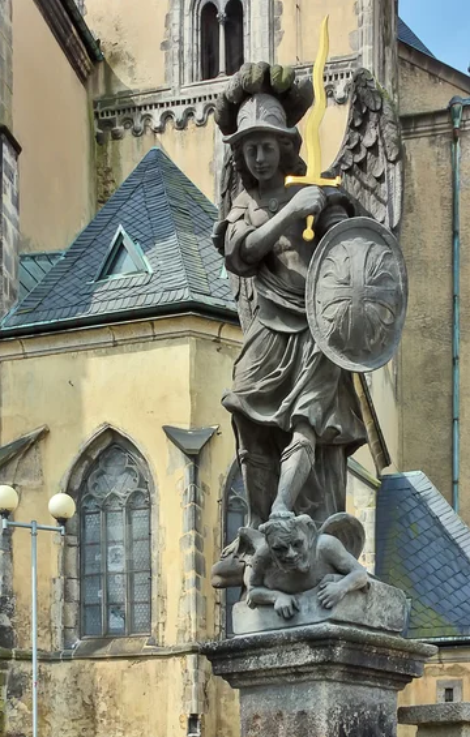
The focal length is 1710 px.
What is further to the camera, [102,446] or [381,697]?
[102,446]

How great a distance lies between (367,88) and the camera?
8296 mm

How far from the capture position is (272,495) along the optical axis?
7.20 metres

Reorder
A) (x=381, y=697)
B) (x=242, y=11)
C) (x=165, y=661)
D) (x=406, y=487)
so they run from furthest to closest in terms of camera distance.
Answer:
1. (x=242, y=11)
2. (x=406, y=487)
3. (x=165, y=661)
4. (x=381, y=697)

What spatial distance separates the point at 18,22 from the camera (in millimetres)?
25951

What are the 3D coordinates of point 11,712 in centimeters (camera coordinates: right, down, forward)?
(-266, 409, 2028)

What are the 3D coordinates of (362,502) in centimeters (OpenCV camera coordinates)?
(167, 177, 2249)

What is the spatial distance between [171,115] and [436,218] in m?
5.55

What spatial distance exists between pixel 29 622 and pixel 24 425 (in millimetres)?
2534

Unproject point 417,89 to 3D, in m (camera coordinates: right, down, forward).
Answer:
(3.47, -5.33, 32.62)

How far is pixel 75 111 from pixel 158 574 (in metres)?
10.8

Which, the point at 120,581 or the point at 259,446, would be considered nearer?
the point at 259,446

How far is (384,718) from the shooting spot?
6809 mm

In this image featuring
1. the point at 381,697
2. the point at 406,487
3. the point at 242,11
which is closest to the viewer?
the point at 381,697

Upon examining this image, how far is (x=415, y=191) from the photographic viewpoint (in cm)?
3139

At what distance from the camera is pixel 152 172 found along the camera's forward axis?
2465cm

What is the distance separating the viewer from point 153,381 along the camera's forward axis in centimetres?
2100

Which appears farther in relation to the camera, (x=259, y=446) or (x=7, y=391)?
(x=7, y=391)

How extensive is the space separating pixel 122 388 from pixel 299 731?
14698mm

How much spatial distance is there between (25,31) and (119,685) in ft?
35.9

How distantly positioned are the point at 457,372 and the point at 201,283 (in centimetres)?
1027

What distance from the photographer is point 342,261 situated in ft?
22.9

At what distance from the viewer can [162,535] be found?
20.5 meters
